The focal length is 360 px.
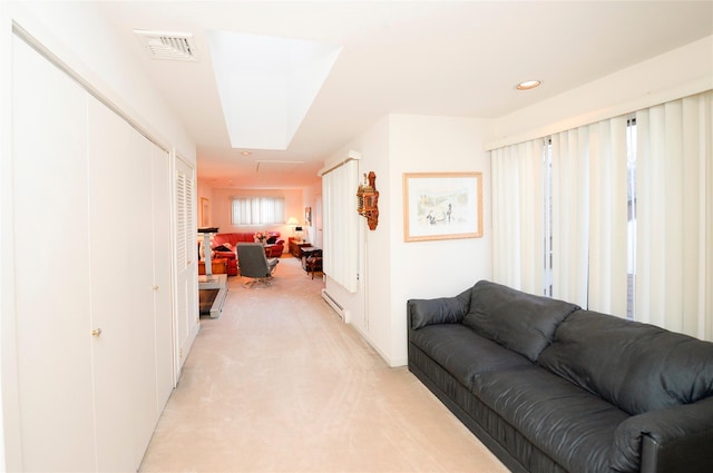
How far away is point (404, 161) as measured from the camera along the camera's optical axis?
11.1ft

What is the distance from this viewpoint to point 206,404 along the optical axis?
9.00 ft

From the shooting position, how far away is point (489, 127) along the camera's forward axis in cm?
362

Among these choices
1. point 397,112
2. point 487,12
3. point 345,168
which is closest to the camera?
point 487,12

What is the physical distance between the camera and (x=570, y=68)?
234 cm

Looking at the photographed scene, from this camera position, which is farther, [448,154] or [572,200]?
[448,154]

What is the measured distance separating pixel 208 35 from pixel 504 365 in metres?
2.74

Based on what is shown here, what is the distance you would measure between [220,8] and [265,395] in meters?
2.64

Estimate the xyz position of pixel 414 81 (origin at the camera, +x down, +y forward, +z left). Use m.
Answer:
(-1.09, 2.52, -0.41)

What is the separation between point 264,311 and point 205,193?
661 centimetres

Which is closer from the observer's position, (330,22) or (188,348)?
(330,22)

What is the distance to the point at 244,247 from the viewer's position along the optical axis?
7.12 metres

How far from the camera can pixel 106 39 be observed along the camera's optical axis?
1691 mm

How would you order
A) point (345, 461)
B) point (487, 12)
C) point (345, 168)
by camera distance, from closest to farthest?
point (487, 12)
point (345, 461)
point (345, 168)

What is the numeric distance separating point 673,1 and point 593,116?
94 centimetres

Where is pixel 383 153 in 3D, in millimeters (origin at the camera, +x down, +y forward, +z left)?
(-817, 3500, -267)

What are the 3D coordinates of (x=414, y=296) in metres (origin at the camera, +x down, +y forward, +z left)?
(0.58, 3.47, -0.57)

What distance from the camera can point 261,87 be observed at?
13.1ft

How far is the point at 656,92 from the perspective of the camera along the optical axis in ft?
7.04

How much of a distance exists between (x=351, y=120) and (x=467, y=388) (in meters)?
2.54

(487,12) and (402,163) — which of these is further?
(402,163)

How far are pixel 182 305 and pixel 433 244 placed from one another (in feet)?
8.22

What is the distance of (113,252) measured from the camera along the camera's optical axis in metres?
1.73
